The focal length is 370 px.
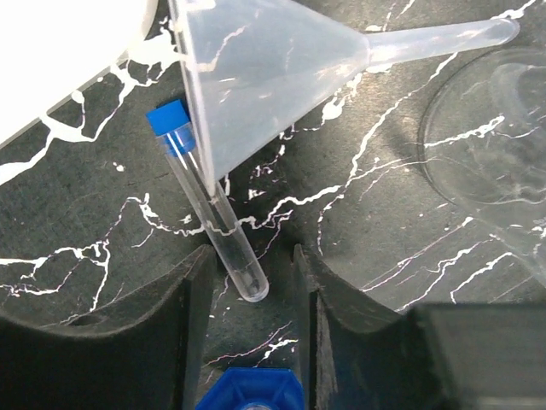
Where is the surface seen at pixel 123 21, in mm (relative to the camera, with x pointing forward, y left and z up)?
(112, 46, 56)

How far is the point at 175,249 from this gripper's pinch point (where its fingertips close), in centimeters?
3.2

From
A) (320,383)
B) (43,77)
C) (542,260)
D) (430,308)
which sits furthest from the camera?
(542,260)

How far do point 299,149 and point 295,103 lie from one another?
0.016m

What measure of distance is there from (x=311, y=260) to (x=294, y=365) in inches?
3.16

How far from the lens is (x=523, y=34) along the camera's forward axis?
118 mm

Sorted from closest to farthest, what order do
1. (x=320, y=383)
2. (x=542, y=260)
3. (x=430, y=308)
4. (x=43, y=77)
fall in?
(x=430, y=308) → (x=320, y=383) → (x=43, y=77) → (x=542, y=260)

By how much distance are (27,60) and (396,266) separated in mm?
151

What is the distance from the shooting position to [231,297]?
162 millimetres

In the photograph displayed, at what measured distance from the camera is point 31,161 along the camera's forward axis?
141 millimetres

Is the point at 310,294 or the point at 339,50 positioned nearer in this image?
the point at 310,294

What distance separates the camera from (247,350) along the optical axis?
0.568 feet

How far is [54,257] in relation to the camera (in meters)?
0.157

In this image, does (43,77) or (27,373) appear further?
(43,77)

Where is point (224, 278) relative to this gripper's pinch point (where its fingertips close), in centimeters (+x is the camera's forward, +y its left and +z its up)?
(0.9, 1.2, -1.2)

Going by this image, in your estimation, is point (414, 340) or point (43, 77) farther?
point (43, 77)

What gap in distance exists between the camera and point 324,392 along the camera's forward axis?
68 millimetres

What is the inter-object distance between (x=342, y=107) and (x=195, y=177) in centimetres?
5.9

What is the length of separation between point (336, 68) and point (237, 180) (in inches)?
2.08

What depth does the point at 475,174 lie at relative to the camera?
13.6 centimetres

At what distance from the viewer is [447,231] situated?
14.5 centimetres

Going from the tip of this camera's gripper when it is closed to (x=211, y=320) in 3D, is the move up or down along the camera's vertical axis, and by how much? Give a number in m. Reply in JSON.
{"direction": "down", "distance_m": 0.033}

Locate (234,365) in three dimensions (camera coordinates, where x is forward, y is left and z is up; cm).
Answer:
(17.7, 1.9, -7.7)

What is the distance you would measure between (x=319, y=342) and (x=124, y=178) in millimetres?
103

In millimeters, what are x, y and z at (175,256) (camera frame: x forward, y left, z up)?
(155, 41, -22)

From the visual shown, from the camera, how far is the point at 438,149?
133mm

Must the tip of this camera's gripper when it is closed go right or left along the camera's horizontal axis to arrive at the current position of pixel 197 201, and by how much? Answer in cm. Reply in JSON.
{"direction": "left", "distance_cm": 2.1}
